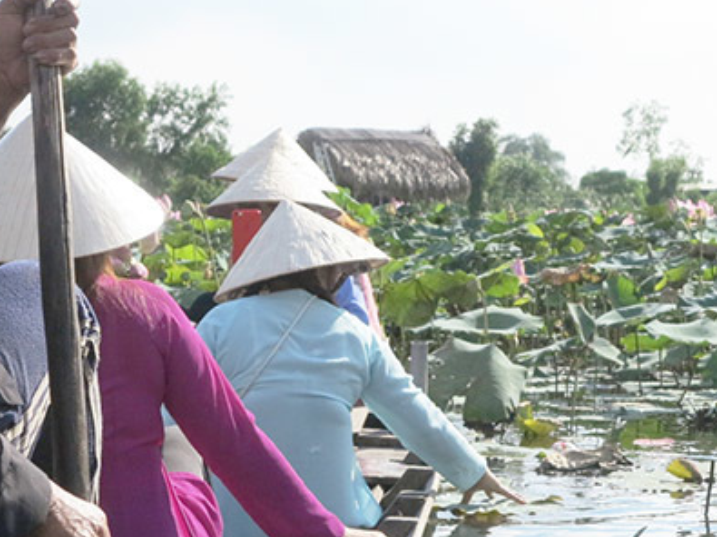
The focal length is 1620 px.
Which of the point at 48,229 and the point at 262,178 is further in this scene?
the point at 262,178

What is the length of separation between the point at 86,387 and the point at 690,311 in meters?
5.72

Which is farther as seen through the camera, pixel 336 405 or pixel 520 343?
pixel 520 343

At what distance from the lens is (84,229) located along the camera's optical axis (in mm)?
2970

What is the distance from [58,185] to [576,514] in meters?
3.76

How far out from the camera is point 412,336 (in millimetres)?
9612

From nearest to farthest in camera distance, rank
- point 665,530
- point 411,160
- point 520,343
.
point 665,530 → point 520,343 → point 411,160

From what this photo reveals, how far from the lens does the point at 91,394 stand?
2545 millimetres

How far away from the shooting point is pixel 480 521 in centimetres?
564

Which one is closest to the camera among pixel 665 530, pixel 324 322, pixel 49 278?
pixel 49 278

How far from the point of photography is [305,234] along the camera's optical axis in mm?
4151

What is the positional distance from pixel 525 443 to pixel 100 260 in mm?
4669

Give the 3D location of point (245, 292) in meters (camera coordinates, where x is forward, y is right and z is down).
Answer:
(4.47, -0.31, 0.07)

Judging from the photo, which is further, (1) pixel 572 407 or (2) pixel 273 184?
(1) pixel 572 407

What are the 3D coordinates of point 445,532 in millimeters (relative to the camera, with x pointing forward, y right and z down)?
(5506, 296, 900)

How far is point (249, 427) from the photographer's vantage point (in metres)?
3.12

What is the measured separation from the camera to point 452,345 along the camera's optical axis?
22.5ft

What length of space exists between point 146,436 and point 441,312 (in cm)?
624

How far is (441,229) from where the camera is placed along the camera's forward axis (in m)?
16.0

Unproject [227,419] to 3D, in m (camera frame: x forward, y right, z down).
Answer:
(3.08, -0.25, 0.29)

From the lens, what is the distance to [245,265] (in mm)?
4154

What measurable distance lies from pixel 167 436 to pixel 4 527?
198 cm

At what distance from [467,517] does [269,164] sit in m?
1.43
